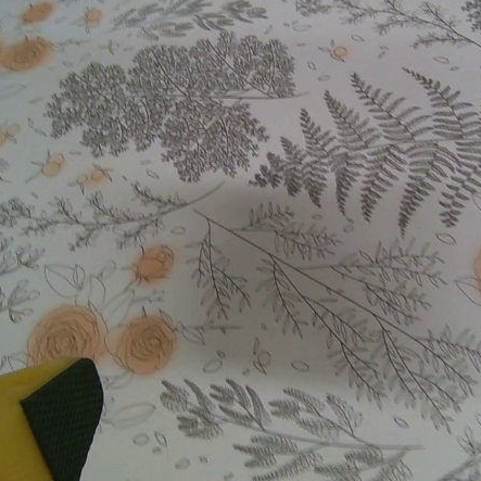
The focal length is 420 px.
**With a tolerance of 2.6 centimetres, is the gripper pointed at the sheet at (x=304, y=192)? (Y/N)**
Y.

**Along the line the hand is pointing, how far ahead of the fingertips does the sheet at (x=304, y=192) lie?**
0.136 metres along the approach axis.

